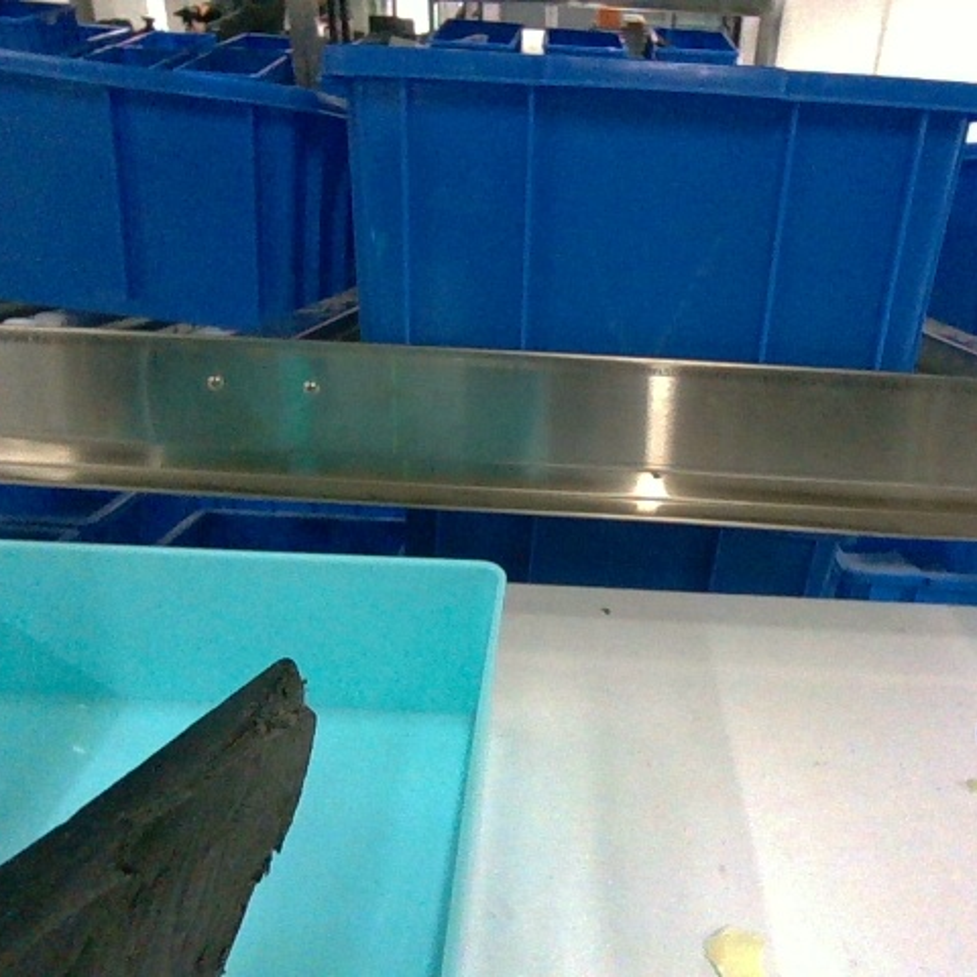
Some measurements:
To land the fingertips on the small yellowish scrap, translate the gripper 63 millimeters right, 277 millimeters down and 133 millimeters forward.
